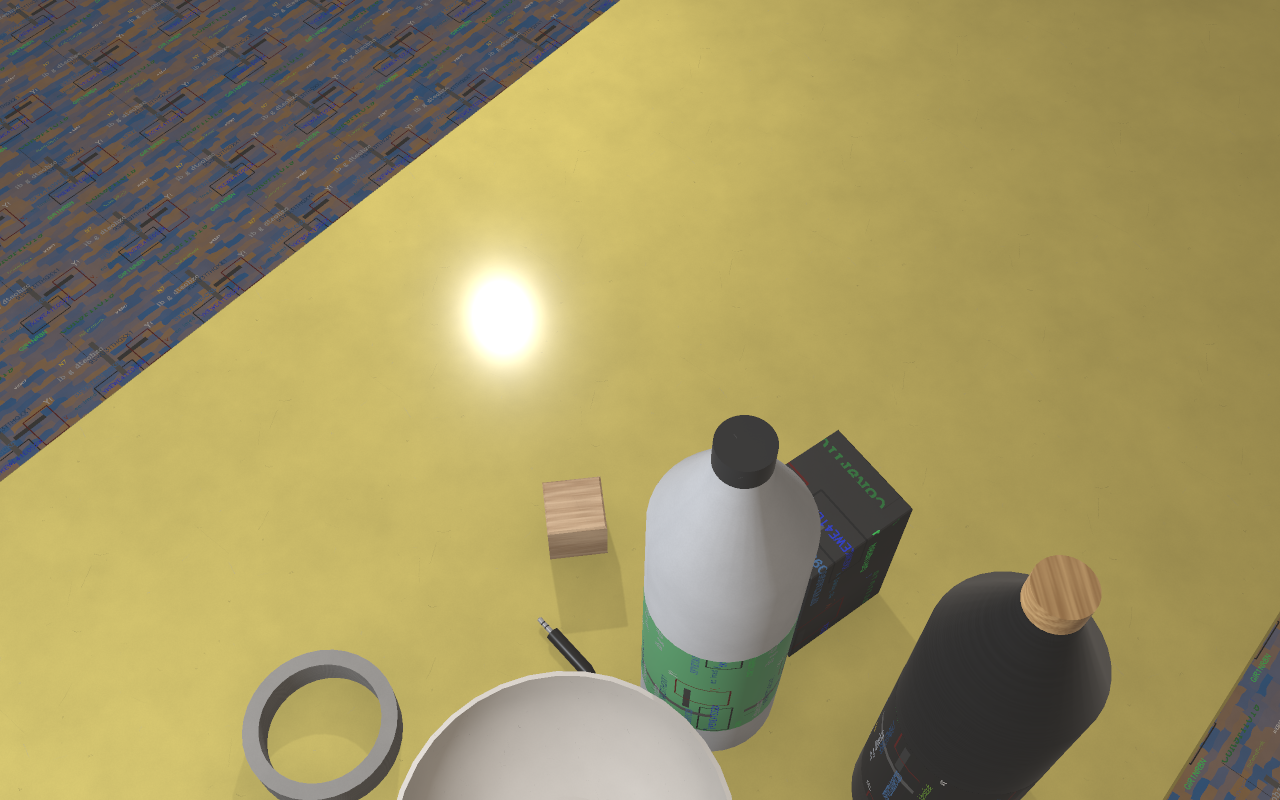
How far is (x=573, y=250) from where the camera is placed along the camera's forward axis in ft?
3.40

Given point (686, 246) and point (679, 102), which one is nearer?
point (686, 246)

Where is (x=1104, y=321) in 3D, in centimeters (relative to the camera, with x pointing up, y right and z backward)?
(6.1, 36.4, -100.5)

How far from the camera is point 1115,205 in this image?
1.07 m

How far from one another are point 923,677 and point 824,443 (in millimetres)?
212

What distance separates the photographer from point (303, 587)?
2.874 feet

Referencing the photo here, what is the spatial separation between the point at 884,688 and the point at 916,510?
13.6 cm

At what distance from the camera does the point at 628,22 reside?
118.3cm

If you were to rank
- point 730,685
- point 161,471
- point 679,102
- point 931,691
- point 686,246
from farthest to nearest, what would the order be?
point 679,102, point 686,246, point 161,471, point 730,685, point 931,691

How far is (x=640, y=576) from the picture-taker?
34.78 inches

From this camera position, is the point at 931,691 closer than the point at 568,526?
Yes

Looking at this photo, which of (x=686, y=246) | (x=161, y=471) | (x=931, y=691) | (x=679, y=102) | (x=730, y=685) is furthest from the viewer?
(x=679, y=102)

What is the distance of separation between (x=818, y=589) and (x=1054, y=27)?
675 millimetres

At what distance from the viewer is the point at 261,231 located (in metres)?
2.27

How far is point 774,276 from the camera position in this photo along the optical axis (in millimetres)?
1025

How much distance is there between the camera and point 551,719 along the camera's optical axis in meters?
0.80

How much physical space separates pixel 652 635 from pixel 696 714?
7.7cm

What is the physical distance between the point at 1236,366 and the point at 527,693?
0.60 metres

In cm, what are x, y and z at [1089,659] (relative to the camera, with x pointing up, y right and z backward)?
(-11.6, 20.0, -57.3)

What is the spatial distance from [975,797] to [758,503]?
8.03 inches

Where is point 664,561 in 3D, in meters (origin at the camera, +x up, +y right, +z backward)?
(-0.079, 0.012, -0.630)

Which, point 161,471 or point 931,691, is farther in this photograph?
point 161,471

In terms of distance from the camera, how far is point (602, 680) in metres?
0.78
